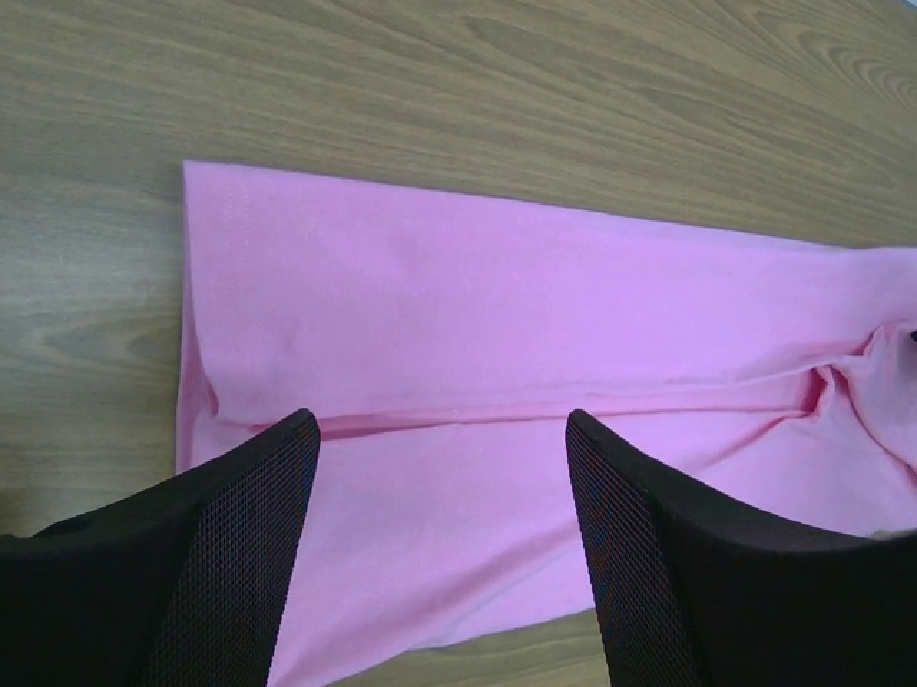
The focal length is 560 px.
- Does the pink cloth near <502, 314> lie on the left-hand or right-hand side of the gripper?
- right
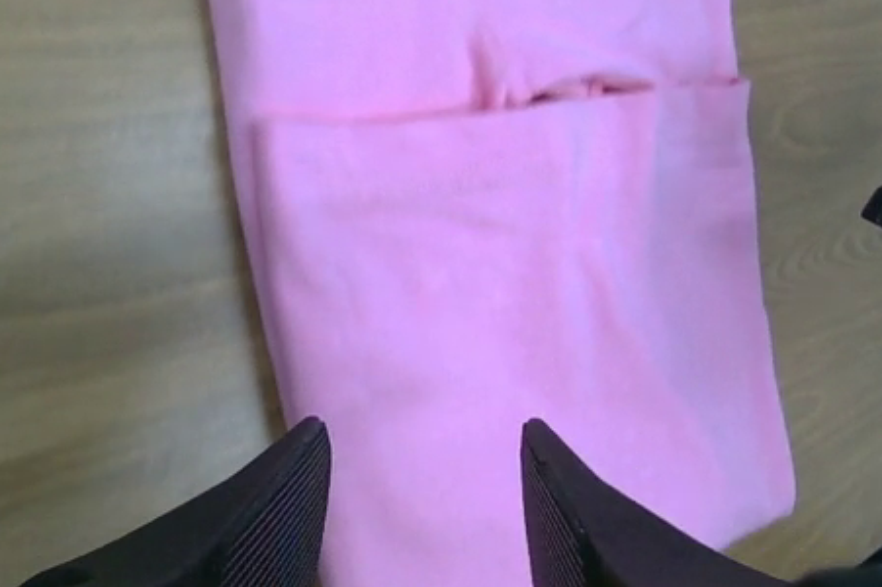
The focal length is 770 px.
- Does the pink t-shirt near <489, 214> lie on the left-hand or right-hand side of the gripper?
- right
